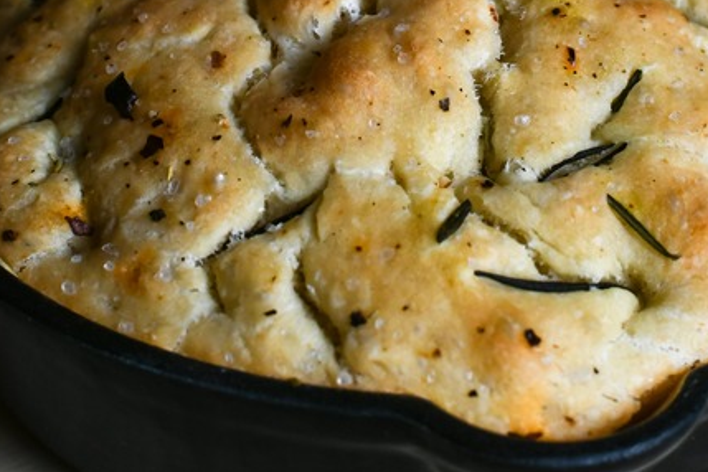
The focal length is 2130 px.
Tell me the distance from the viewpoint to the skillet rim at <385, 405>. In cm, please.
The camera is 41.5cm from the skillet rim at <385, 405>.
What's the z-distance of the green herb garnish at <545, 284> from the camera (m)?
It's 0.440m away.
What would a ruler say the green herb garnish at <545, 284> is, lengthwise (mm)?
Around 32mm, longest side.
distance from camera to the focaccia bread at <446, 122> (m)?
0.463m, roughly.
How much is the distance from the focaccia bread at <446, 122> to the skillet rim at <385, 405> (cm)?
Close to 7.4cm.
